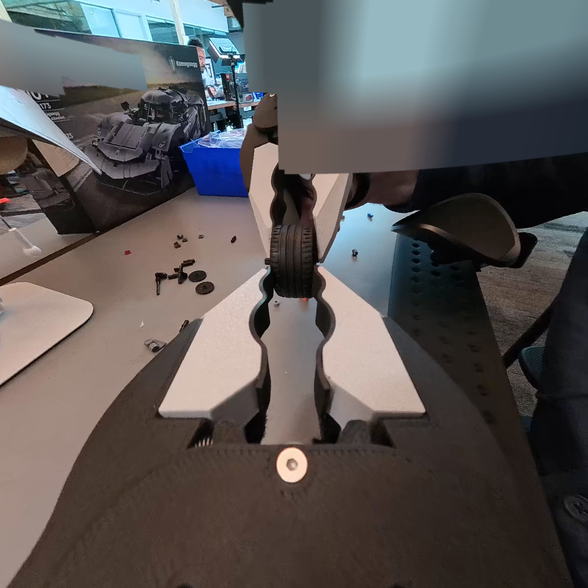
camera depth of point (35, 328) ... 0.273 m
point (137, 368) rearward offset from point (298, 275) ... 0.106 m
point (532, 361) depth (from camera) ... 0.345 m
